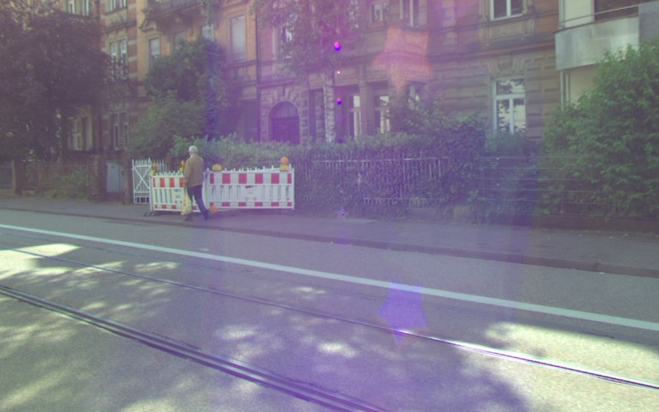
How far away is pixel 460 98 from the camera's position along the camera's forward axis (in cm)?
1851

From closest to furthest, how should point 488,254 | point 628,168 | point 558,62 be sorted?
point 488,254 < point 628,168 < point 558,62

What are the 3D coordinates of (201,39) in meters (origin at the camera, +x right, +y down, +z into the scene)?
(-5.49, -6.95, 25.59)

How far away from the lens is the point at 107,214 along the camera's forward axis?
17616 mm

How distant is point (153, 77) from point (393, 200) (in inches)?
658

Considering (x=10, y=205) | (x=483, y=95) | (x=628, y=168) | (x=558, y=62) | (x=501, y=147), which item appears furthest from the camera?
(x=10, y=205)

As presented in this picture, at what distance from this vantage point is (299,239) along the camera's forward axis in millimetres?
11389

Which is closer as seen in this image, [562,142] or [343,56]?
[562,142]

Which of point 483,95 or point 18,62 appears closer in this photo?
point 483,95

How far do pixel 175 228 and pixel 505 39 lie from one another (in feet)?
35.3

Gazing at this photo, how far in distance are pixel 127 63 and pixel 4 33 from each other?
6.84m

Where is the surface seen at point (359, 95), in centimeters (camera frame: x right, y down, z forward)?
(108, -383, 2144)

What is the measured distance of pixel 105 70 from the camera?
28942 mm

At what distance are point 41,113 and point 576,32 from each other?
2120 cm

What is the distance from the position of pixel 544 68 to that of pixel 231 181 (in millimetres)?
9196

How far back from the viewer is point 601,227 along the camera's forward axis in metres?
10.5

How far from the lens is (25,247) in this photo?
10980 mm

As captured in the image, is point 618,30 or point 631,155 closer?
point 631,155

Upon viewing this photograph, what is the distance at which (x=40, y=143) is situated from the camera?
26823 mm

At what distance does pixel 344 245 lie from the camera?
10.5 meters

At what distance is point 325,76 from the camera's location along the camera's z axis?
1757cm

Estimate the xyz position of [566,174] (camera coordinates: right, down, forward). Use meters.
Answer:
(4.42, -0.57, 11.24)

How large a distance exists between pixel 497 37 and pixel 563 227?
852cm
